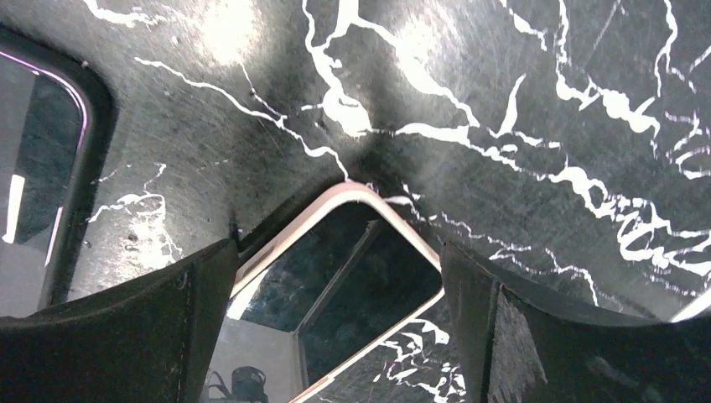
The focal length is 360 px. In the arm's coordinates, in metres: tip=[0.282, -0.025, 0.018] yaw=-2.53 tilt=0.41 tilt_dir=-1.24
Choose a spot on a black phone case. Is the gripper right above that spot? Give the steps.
Black phone case: at (33, 56)
Going straight down, the gripper lands at: (337, 248)
Offset right in the image ≈ -0.086 m
Offset up in the image ≈ 0.075 m
Image right, in the arm's axes = (cos(yaw), sin(yaw)) = (cos(-2.53), sin(-2.53)) = (-0.819, -0.574)
Image up, in the arm's axes = (-sin(yaw), cos(yaw)) = (0.574, -0.819)
Move = offset right * image right + offset up * image up = -0.086 * (-0.819, -0.574) + 0.075 * (0.574, -0.819) = (0.113, -0.012) m
Goal = tip + move = (0.282, -0.025) + (0.113, -0.012) = (0.395, -0.037) m
Distance to move = sqrt(0.113^2 + (-0.012)^2) = 0.114 m
Lined up (within 0.02 m)? 0.114 >= 0.02, so no
